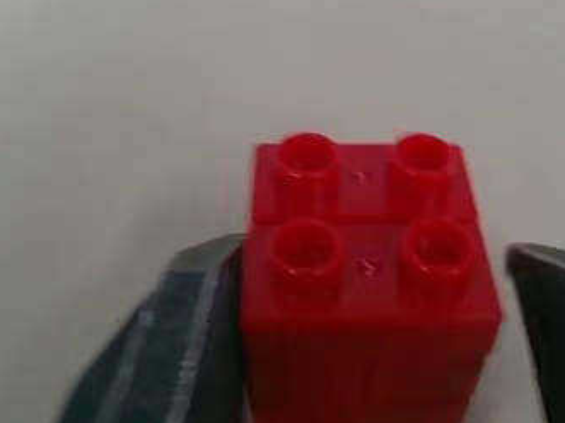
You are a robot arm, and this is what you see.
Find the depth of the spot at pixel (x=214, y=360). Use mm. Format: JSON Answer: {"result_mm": 74}
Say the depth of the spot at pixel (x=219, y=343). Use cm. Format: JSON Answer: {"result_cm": 7.8}
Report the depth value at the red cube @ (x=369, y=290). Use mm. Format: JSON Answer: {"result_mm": 82}
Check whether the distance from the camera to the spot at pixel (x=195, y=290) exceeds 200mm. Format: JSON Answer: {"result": false}
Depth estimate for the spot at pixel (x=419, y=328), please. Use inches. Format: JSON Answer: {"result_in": 3.1}
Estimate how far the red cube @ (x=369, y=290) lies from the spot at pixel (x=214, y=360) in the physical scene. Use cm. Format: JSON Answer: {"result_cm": 2.1}
